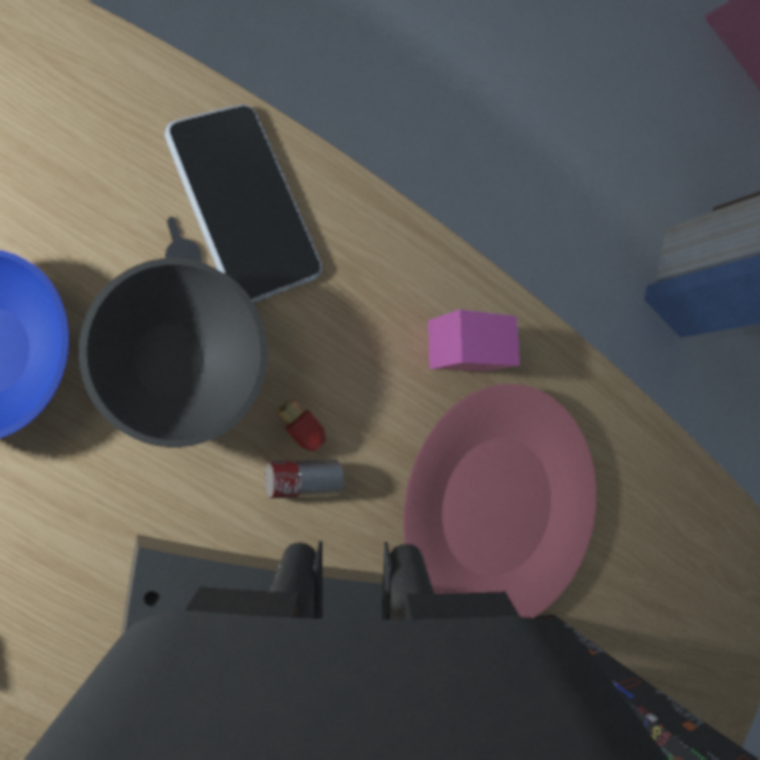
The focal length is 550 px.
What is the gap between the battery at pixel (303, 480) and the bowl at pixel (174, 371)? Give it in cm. 4.7
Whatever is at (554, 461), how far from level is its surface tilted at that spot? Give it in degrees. 21
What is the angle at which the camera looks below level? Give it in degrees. 63
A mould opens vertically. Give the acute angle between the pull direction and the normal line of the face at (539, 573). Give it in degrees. 21
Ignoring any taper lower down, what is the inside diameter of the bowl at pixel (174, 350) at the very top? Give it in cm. 10.6
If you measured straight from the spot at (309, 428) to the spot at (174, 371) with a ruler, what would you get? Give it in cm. 10.0
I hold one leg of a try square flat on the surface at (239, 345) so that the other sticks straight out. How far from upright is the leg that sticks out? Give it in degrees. 58
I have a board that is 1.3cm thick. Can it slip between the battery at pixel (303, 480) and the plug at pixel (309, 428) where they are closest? No.
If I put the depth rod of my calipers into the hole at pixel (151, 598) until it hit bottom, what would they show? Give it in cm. 1.7
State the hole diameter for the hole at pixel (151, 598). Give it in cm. 1.1
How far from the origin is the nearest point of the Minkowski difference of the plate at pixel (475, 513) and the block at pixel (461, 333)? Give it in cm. 1.3
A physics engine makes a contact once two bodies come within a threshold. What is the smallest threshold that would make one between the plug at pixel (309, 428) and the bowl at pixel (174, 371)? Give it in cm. 3.6
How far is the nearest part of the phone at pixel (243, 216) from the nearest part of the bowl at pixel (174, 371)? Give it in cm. 2.3
